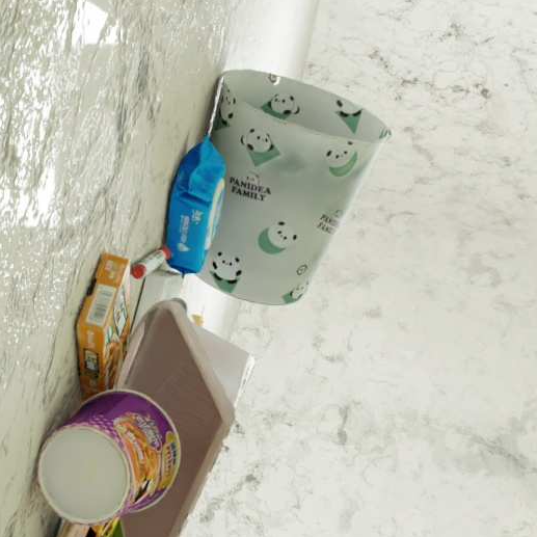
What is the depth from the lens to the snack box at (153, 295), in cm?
113.8
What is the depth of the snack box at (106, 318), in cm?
84.5
